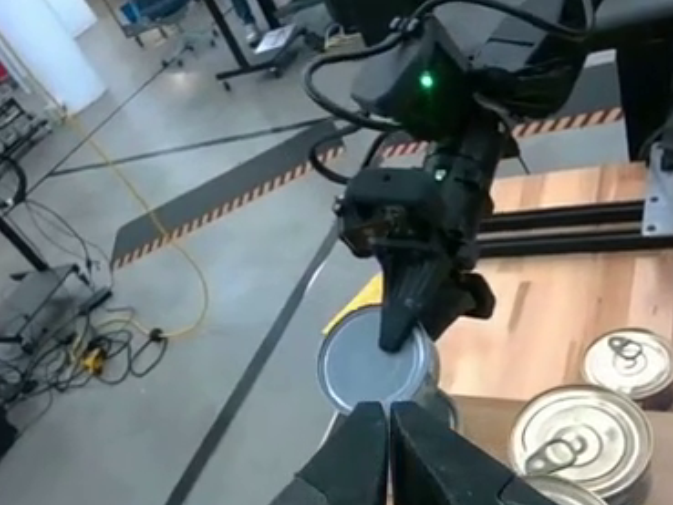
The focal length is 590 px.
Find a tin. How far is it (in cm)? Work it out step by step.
Location: (580, 436)
Opposite edges: (521, 414), (649, 466)
Size in the image = √((649 − 521)² + (466 − 414)²) = 138 px
Actual size ≈ 8.2 cm
Distance from the camera = focal length × actual size ÷ size in the image = 590 × 8.2 ÷ 138 = 35.1 cm
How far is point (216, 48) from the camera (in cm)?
537.3
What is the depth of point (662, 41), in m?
0.832
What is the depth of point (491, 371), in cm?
67.8
